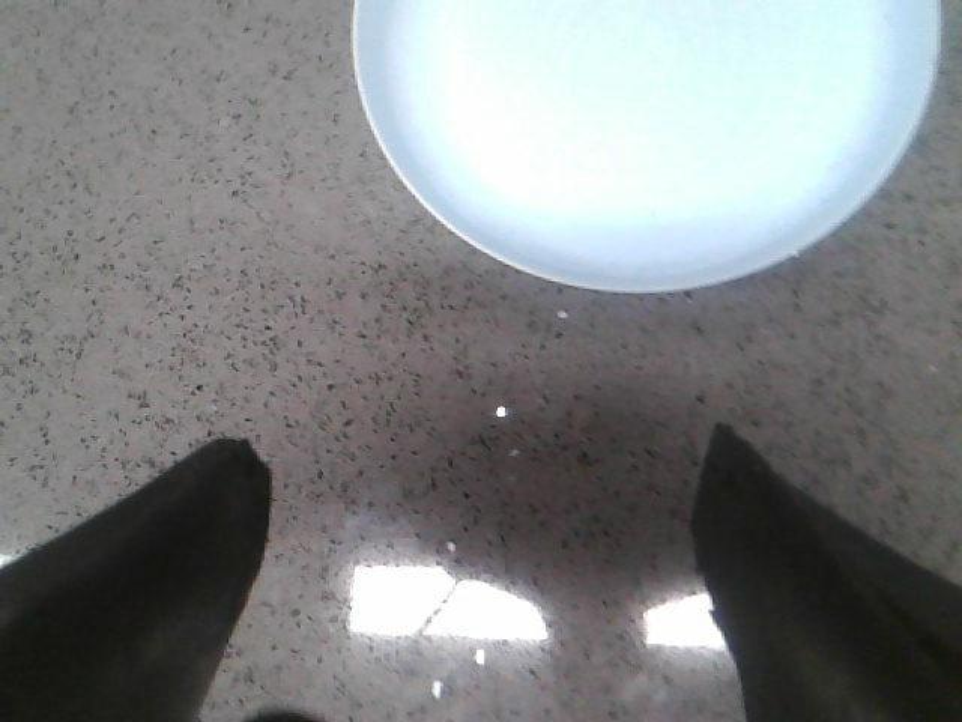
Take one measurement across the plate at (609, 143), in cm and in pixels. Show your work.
Physical size ≈ 16.1 cm
Edges: (381, 145), (907, 145)
Size in pixels = 907 - 381 = 526 px
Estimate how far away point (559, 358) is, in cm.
24.0
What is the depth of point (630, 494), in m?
0.227
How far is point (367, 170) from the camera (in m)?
0.264
